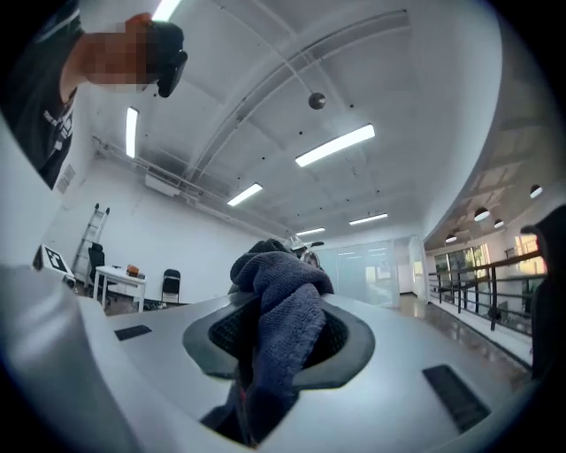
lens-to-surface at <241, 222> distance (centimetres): 440
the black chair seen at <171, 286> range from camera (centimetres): 274
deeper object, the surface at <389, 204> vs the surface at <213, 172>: surface at <389, 204>
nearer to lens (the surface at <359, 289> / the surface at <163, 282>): surface at <163, 282>
